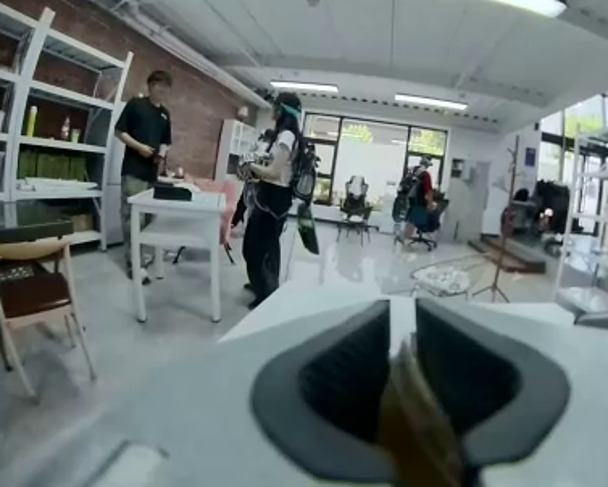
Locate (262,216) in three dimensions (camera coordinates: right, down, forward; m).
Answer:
(-0.310, -0.188, 1.868)

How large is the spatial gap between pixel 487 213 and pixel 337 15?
4.077 metres

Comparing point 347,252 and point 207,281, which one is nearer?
point 207,281

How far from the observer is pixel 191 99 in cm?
359.5

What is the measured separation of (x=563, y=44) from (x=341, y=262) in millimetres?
3799

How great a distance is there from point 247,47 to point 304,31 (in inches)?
46.28

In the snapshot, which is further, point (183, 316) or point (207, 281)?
point (207, 281)

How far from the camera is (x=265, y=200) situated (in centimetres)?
183.0

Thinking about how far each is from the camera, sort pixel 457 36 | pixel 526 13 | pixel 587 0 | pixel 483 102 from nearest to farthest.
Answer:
pixel 587 0, pixel 526 13, pixel 457 36, pixel 483 102

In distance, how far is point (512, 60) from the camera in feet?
5.387

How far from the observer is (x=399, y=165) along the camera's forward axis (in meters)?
3.894

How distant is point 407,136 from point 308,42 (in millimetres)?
2284

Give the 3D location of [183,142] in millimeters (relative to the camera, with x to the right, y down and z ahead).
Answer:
(-2025, -1484, 3805)

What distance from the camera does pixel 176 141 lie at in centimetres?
368.2

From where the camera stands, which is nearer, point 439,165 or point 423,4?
point 423,4

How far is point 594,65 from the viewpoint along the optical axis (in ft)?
2.987

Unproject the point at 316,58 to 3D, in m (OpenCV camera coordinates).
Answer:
(0.006, -2.773, 3.119)

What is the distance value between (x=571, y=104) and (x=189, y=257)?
19.346 ft

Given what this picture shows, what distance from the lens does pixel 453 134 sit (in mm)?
3425

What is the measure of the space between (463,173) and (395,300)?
4.172m

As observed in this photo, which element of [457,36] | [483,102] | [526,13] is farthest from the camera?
[483,102]

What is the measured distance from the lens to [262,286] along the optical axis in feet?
6.703

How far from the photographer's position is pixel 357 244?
3.921 m
